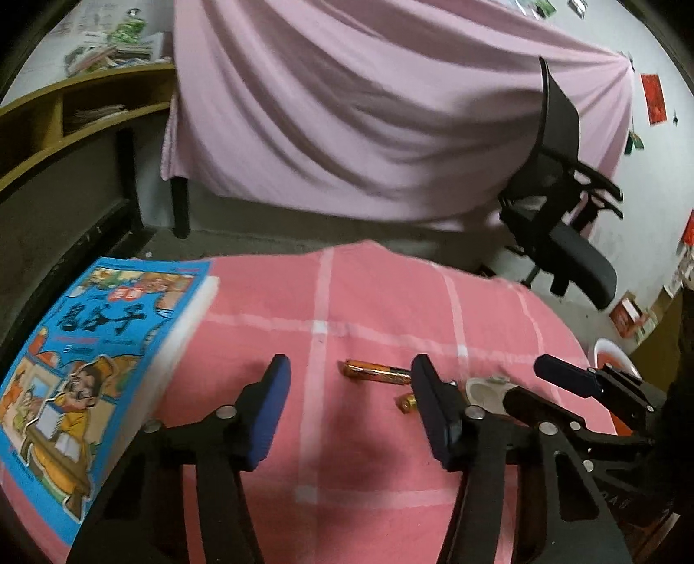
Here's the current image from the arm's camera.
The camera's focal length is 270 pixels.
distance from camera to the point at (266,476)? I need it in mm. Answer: 93 mm
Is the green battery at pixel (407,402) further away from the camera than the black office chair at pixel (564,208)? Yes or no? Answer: No
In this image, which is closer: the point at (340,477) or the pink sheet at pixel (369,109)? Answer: The point at (340,477)
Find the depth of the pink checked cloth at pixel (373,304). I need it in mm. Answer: 185 mm
